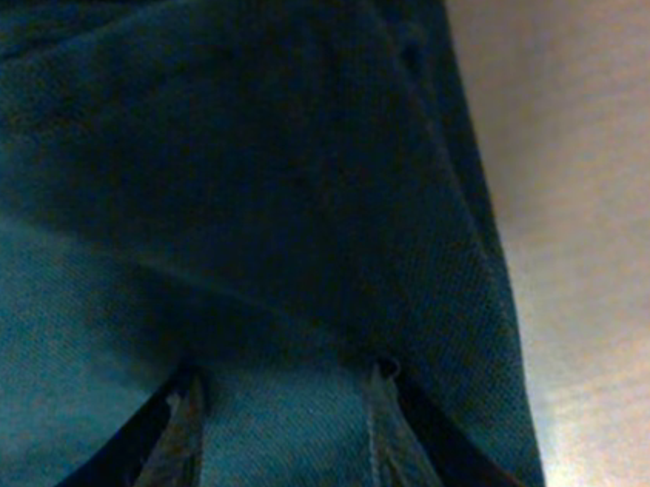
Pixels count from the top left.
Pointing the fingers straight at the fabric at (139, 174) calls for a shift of two centimetres left and four centimetres up.
